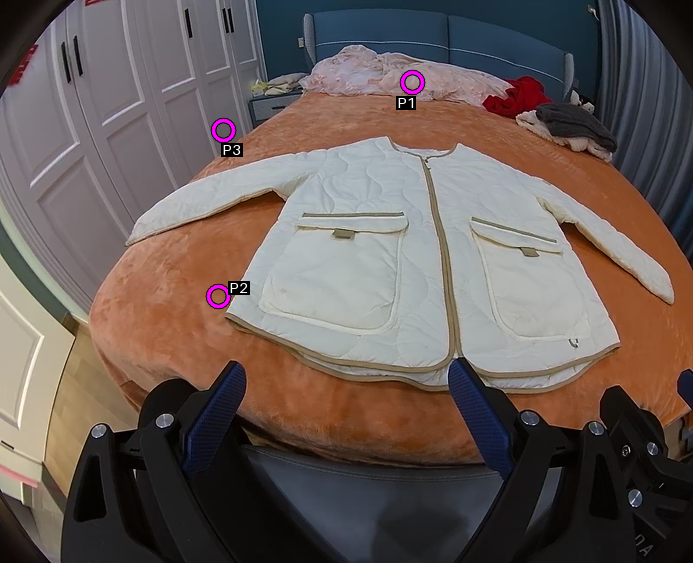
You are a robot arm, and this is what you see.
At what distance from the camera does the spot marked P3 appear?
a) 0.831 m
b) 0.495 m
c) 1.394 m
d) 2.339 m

c) 1.394 m

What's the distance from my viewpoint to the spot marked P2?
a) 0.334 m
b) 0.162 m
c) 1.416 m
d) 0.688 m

a) 0.334 m

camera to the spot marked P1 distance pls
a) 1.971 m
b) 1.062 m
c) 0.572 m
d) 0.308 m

b) 1.062 m

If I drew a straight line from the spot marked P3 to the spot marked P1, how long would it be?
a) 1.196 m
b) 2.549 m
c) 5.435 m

a) 1.196 m

